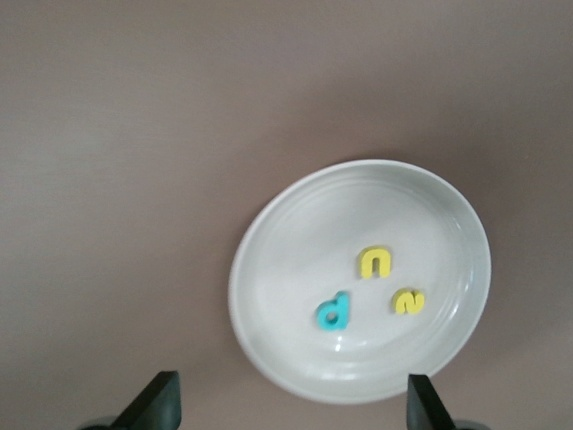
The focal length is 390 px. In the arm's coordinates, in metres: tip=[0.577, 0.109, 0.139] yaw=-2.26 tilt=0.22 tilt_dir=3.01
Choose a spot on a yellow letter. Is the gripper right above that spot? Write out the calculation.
Yellow letter: at (372, 255)
Spot straight below the gripper: (284, 267)
Gap right in the image: about 0.067 m
Gap up in the image: about 0.007 m
Image right, in the arm's axes = (cos(yaw), sin(yaw)) = (cos(-2.26), sin(-2.26)) = (-0.636, -0.772)
Image up, in the arm's axes = (-sin(yaw), cos(yaw)) = (0.772, -0.636)
Move = gap right * image right + gap up * image up = 0.067 * (-0.636, -0.772) + 0.007 * (0.772, -0.636) = (-0.037, -0.056) m
New position = tip + move = (0.577, 0.109) + (-0.037, -0.056) = (0.540, 0.053) m
Distance to move = sqrt((-0.037)^2 + (-0.056)^2) = 0.067 m
Lined up (within 0.02 m)? 0.067 >= 0.02, so no
